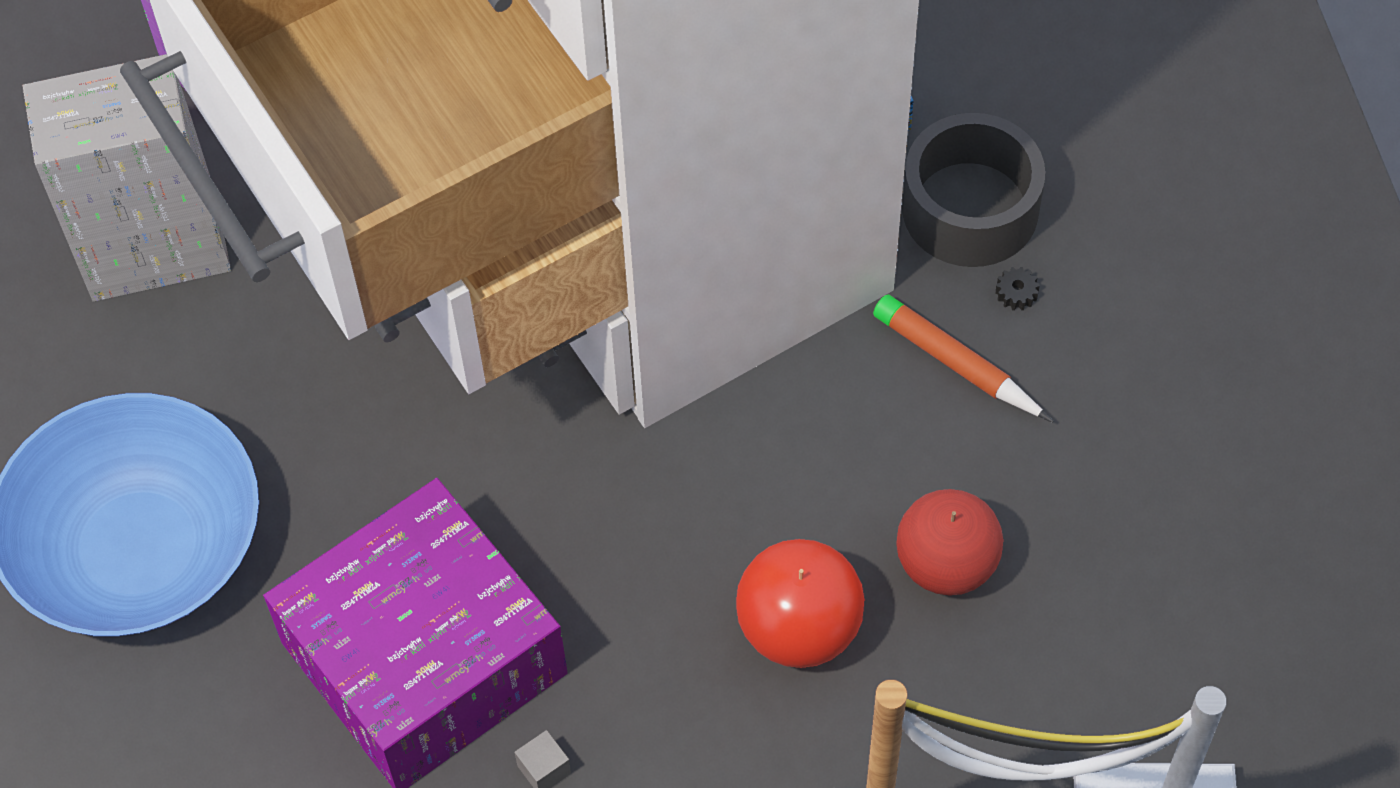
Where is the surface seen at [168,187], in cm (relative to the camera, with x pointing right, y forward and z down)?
(-34.4, 172.4, -13.4)

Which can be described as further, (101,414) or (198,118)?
(198,118)

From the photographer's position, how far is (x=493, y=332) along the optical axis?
158.3cm

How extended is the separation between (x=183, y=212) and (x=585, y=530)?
1.109 ft

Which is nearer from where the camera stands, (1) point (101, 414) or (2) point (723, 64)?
(2) point (723, 64)

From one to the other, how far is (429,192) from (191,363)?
415 millimetres

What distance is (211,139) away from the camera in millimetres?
1879

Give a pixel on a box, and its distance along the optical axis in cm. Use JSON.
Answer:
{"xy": [121, 182], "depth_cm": 170.7}

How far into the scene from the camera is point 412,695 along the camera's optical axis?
1.590 m

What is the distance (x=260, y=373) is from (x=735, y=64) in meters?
0.474

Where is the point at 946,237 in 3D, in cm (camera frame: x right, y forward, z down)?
(16.6, 179.2, -10.5)

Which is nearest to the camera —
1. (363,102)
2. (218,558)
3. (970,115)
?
(363,102)

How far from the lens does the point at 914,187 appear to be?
5.876 feet

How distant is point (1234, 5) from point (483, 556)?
702 millimetres

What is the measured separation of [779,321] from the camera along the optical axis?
68.83 inches

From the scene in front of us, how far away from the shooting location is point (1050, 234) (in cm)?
182.7

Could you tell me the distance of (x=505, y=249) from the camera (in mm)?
1518

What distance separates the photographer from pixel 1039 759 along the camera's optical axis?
5.387 ft
